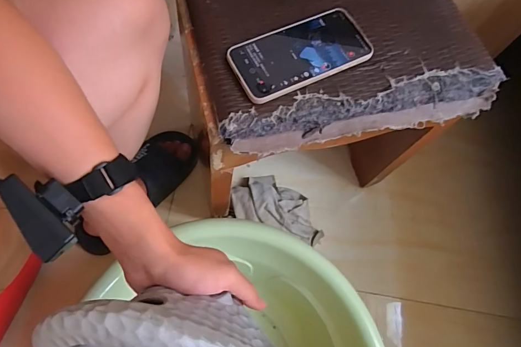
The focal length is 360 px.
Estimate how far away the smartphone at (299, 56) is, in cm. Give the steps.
Edges: (238, 80), (360, 30)
Real span across the view ≈ 15.8 cm
Apparent span = √((360 - 238)² + (80 - 30)²) = 132 px
Depth = focal length · real span / apparent span = 360 · 15.8 / 132 = 43.1 cm
